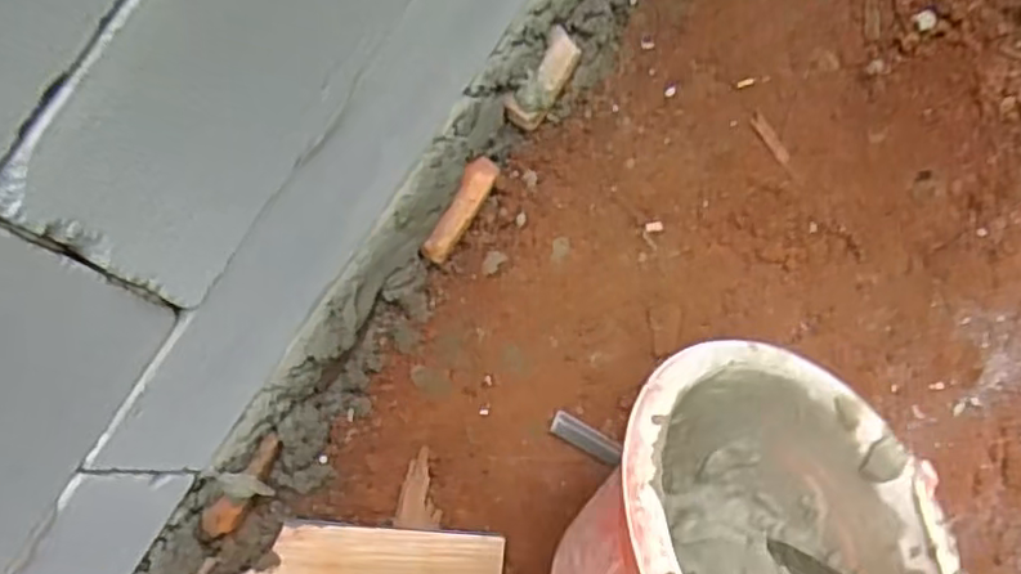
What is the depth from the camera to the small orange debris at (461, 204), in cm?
77.4
